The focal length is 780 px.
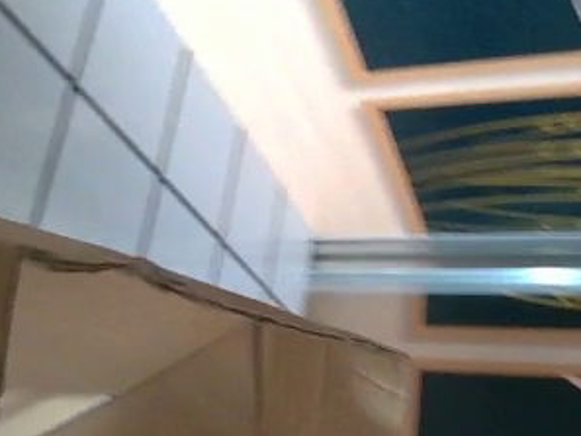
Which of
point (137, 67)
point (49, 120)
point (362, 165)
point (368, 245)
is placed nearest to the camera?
point (49, 120)

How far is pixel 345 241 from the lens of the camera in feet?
2.548

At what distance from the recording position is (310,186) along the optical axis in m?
0.689

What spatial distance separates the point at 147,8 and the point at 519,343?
0.452 meters

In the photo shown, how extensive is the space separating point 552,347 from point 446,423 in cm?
11.7

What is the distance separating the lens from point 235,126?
601 mm

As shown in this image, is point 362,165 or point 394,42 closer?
point 394,42

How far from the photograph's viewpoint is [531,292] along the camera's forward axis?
72.6 cm

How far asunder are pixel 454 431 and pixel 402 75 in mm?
339

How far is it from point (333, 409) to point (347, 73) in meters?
0.343

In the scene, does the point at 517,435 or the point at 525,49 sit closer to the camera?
the point at 525,49

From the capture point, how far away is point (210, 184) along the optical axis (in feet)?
1.827

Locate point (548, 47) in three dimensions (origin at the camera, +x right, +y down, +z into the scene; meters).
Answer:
(0.156, -0.103, 0.488)

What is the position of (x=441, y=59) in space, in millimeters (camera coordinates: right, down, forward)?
(96, -101, 511)

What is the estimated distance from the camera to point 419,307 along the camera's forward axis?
2.483ft

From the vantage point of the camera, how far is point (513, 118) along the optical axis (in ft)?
1.830

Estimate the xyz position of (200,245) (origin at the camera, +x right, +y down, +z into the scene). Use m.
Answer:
(-0.063, 0.019, 0.538)

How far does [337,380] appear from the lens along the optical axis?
0.230 meters

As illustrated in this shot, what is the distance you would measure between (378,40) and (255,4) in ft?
0.266

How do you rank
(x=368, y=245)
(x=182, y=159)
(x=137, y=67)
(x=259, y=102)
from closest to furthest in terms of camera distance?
(x=137, y=67) → (x=182, y=159) → (x=259, y=102) → (x=368, y=245)

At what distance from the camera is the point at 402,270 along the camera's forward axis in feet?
2.473

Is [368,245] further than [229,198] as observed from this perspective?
Yes

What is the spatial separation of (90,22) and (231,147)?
0.191m
